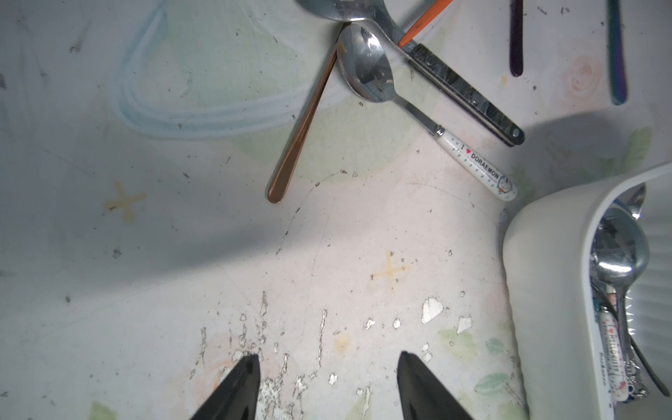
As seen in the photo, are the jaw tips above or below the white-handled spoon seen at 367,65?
Below.
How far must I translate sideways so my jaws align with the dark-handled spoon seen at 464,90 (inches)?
4.0 inches right.
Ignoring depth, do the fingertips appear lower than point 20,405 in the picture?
No.
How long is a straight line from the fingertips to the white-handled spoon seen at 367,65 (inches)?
About 6.6 inches.
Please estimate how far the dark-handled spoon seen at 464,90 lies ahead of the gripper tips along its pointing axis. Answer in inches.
About 5.3 inches.
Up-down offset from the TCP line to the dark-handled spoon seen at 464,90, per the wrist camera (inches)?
3.5 inches up.
